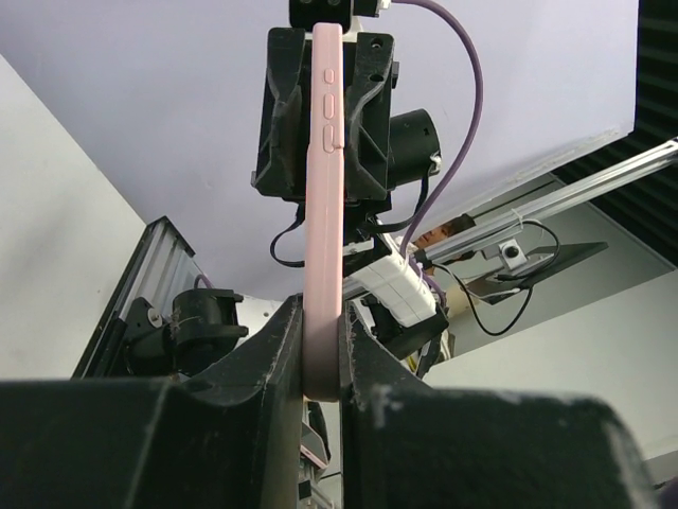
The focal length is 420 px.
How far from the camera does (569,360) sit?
242.3cm

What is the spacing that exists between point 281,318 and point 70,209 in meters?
0.524

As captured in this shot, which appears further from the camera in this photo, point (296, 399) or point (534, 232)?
point (534, 232)

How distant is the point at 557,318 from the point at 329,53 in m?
2.896

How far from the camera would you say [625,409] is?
2.132m

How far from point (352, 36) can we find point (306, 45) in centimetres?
3.2

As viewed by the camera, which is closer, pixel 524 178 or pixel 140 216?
pixel 140 216

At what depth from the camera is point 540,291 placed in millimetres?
2993

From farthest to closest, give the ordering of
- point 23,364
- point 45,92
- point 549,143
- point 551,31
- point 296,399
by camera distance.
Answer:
point 549,143 > point 551,31 > point 45,92 > point 23,364 > point 296,399

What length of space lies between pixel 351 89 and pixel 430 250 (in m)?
0.644

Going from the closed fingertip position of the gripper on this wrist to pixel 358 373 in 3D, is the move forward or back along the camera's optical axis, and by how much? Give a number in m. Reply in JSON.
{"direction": "back", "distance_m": 0.068}

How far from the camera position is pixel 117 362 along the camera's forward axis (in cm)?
48.1

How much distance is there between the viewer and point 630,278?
109.51 inches

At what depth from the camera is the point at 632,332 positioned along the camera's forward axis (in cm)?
238.6

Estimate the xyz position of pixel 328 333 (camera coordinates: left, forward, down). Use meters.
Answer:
(0.002, 0.124, 0.022)

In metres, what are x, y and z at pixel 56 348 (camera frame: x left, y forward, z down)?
(0.285, 0.419, 0.091)

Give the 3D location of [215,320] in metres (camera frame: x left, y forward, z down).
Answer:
(0.136, 0.467, 0.069)

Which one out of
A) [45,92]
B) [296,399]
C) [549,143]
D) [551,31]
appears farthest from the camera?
[549,143]

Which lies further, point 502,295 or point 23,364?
point 502,295

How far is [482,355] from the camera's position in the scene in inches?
105.49

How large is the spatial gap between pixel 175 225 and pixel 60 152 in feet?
0.772

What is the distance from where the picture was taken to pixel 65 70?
0.589m

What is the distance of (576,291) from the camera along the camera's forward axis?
9.404 feet

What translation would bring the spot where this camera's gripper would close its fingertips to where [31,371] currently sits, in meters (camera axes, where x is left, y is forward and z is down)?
(0.279, 0.234, 0.087)

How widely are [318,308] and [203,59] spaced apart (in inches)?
23.90

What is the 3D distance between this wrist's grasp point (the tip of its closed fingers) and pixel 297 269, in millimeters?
719

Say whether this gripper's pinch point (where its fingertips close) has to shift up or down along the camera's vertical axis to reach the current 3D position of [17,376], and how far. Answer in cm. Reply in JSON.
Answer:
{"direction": "down", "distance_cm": 8.8}
